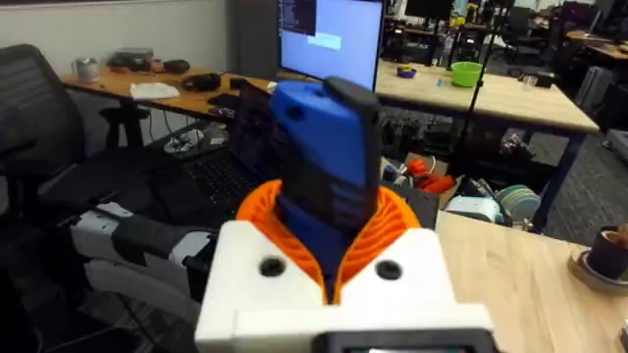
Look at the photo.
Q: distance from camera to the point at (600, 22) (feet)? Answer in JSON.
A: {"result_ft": 17.7}
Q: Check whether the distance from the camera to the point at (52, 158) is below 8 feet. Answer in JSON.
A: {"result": true}
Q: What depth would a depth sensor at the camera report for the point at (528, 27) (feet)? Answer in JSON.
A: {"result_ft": 19.1}
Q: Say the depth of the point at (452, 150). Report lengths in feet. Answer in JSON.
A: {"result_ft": 8.9}
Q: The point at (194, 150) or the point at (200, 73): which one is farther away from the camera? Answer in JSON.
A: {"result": "point at (194, 150)"}
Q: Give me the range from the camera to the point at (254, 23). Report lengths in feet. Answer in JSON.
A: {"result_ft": 10.8}
